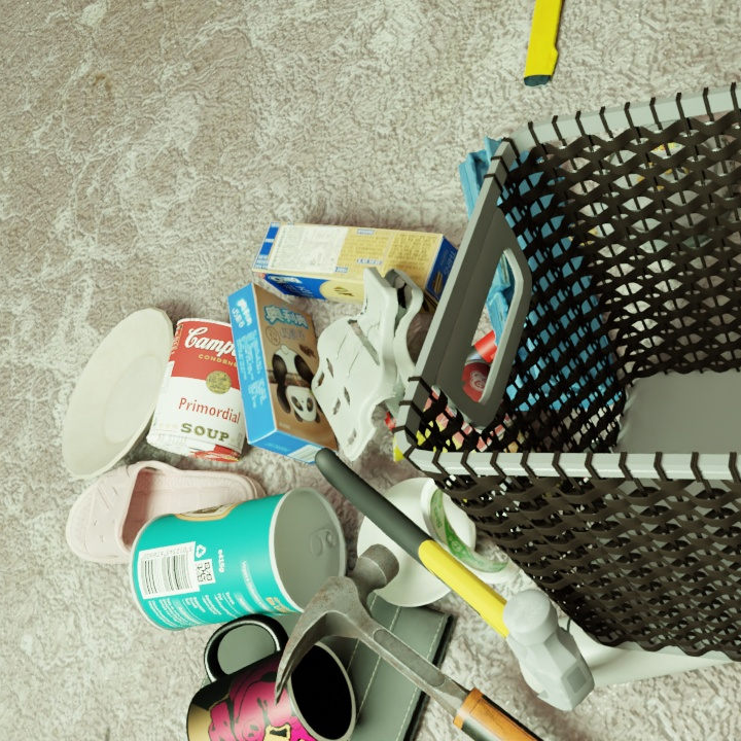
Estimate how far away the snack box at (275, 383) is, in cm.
85.2
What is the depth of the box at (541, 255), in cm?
75.1
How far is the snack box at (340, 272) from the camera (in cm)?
87.0
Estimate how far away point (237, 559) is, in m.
0.73
